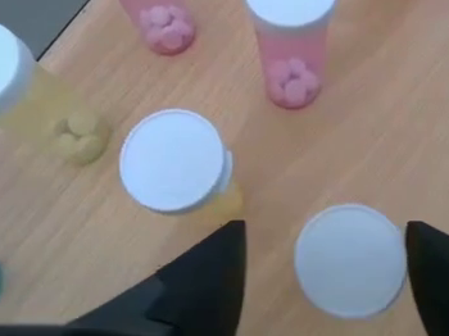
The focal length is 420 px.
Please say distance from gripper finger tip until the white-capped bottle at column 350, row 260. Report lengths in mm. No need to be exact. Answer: 12 mm
